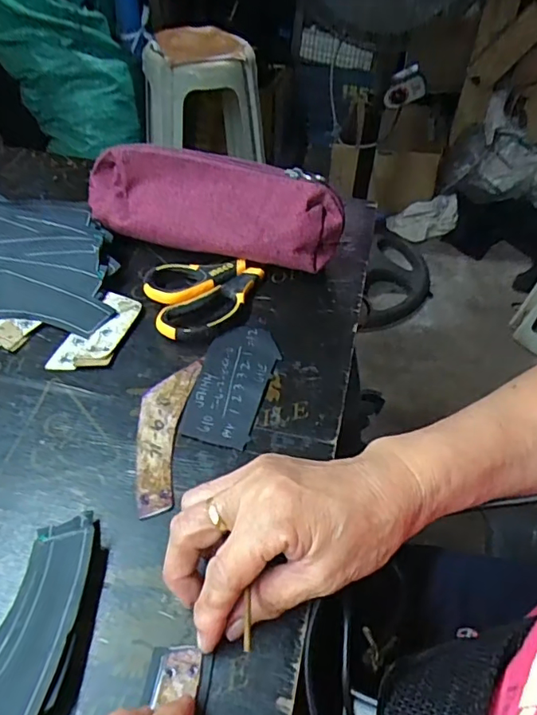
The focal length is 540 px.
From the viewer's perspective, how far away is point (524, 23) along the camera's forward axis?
4.468 ft

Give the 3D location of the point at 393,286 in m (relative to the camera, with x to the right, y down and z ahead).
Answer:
(0.365, -0.209, 1.570)

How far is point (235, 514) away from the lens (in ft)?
0.88

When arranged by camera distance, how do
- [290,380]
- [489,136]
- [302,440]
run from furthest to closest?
[489,136] → [290,380] → [302,440]

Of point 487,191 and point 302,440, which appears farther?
point 487,191

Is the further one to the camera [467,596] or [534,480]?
[467,596]

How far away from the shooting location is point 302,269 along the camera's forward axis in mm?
463

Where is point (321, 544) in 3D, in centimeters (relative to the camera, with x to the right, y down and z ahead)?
(2.5, 8.9, 25.5)

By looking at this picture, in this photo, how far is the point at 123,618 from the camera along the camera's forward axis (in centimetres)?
28.6

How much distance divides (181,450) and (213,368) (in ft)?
0.24

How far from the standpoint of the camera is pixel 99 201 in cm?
49.2

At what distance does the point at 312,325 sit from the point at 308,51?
2.12 metres

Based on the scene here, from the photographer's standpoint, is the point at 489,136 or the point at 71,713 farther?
the point at 489,136

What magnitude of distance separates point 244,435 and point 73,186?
370 mm

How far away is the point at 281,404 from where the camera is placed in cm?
38.3

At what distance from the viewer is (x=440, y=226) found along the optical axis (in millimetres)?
1671

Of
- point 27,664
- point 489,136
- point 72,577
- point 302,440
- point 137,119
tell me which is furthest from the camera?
point 137,119

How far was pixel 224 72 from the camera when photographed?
133.4cm

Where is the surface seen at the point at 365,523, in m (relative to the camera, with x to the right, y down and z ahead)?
(0.047, 0.080, 0.259)

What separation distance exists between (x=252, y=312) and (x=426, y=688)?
28.2cm

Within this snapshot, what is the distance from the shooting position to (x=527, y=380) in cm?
33.4

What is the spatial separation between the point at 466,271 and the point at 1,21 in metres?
1.51

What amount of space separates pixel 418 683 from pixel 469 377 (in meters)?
1.14
